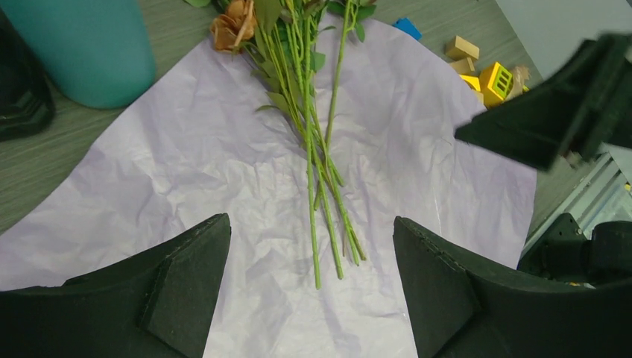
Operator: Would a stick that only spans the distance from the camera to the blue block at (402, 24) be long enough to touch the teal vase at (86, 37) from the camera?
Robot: yes
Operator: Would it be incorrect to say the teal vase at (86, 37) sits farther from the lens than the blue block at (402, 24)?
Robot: yes
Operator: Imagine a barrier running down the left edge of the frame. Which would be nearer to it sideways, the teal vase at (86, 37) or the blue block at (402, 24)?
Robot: the teal vase
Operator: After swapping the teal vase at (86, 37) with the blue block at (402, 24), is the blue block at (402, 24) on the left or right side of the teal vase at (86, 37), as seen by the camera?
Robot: left
